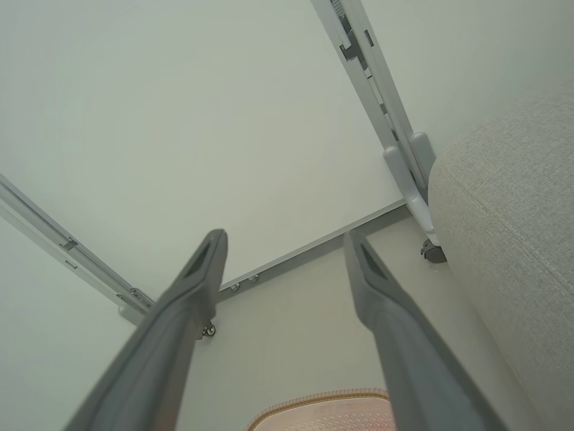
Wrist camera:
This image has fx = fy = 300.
Estimate depth: the spot at pixel (x=169, y=251). Report lengths in centimetres. Leave out the unit.
94.4
How far is the spot at pixel (x=165, y=215) from me, looking through this camera? Report lengths in centimetres. Leave out the unit.
87.3
please estimate depth for the spot at pixel (x=227, y=217)
Report lengths in centimetres. Leave out the unit.
87.4
The spot at pixel (x=37, y=247) or the spot at pixel (x=512, y=75): which one is farther away from the camera?
spot at pixel (x=37, y=247)
Depth reading at the spot at pixel (x=263, y=194)? Report lengths in centimetres. Leave out the unit.
82.9
distance from camera to the spot at pixel (x=443, y=135)? Report lengths in centimetres. Leave out the unit.
72.9
Straight-line distance, the spot at pixel (x=169, y=251) to the spot at pixel (x=512, y=75)? Report lengths in centimetres. Leave out the unit.
102.5
